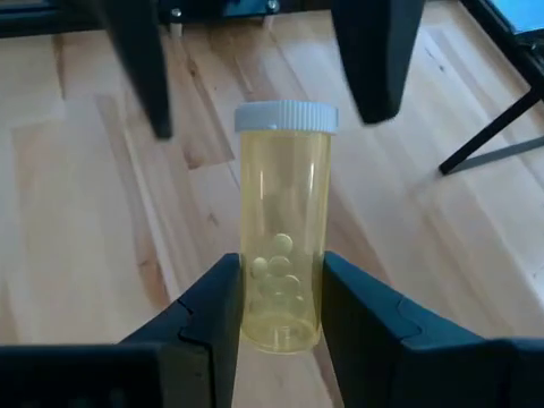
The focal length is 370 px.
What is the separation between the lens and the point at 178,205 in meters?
0.30

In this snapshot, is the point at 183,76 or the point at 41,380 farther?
the point at 183,76

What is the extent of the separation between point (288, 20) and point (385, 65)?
0.39 meters

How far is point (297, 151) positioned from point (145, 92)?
1.53 inches

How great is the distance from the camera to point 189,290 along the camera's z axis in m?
0.08

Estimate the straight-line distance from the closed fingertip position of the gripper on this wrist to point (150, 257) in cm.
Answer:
18.9

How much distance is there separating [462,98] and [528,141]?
88mm

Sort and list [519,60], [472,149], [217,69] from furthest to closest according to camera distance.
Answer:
1. [519,60]
2. [217,69]
3. [472,149]

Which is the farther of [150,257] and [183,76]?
[183,76]

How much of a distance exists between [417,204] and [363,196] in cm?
5.5

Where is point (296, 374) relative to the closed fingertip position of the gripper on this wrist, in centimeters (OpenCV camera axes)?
(1.4, 10.3, 15.3)

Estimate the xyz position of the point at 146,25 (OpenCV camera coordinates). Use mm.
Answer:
(-27, -39, 77)

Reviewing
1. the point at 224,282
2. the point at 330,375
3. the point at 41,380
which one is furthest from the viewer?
the point at 330,375

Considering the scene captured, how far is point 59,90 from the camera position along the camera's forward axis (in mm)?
315

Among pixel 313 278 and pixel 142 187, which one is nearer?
pixel 313 278

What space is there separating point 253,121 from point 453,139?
1.231ft

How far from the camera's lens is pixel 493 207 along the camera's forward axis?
37.9cm

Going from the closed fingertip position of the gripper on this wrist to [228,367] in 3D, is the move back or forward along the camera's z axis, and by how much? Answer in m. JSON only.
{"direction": "back", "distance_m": 0.032}

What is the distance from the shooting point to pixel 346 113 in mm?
386

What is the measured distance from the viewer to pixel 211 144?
329 mm

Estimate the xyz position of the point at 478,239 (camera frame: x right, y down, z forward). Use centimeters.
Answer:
(19.4, 3.3, 35.7)

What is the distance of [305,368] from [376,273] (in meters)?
0.10

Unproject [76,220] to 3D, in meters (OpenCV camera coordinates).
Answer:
(-0.149, 0.012, 0.269)

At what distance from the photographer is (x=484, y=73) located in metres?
0.47

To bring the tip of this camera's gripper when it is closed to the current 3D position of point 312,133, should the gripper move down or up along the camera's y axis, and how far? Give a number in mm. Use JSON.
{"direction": "up", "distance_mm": 36}

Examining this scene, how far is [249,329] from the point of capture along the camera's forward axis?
9.8 centimetres

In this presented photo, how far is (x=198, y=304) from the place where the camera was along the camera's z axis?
71 mm
